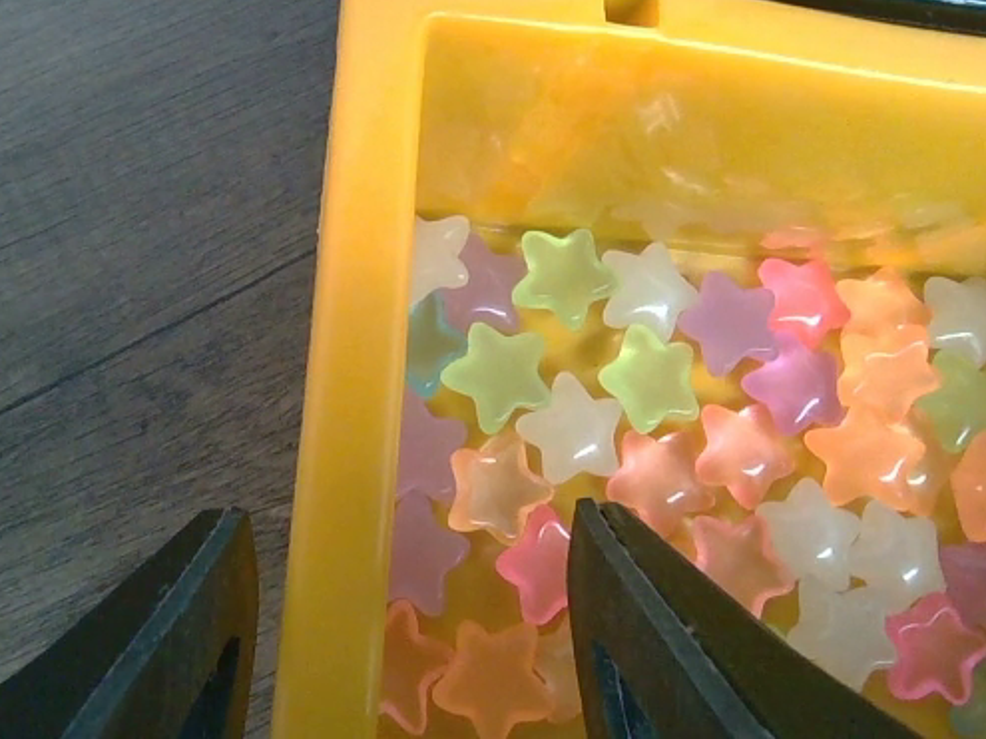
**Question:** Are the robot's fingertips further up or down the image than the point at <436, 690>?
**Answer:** up

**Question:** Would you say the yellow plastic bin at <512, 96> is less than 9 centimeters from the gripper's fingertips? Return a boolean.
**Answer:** true

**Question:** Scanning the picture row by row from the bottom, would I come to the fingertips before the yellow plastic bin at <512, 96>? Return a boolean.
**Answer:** true

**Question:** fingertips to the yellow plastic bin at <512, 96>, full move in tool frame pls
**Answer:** 1.4 centimeters to the right, 4.7 centimeters up, 3.8 centimeters forward

